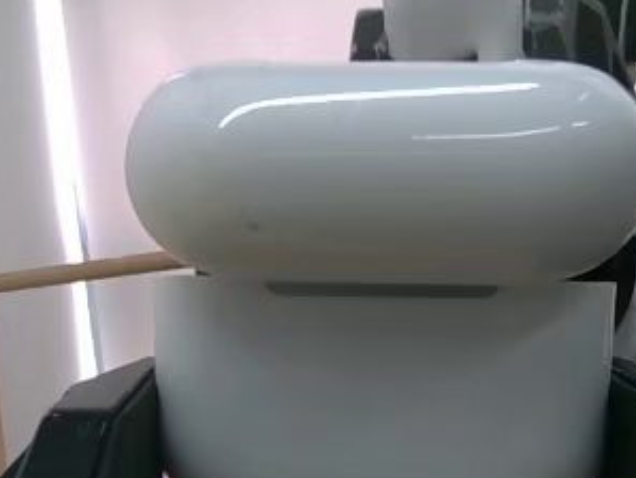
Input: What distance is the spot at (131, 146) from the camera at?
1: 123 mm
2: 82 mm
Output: 2: 82 mm
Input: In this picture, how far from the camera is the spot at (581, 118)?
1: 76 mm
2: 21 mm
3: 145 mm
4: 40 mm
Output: 1: 76 mm
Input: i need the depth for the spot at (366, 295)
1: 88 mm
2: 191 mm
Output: 1: 88 mm
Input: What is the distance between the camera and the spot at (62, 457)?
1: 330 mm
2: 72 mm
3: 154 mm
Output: 2: 72 mm
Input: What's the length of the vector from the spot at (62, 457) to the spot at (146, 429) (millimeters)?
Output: 17 mm
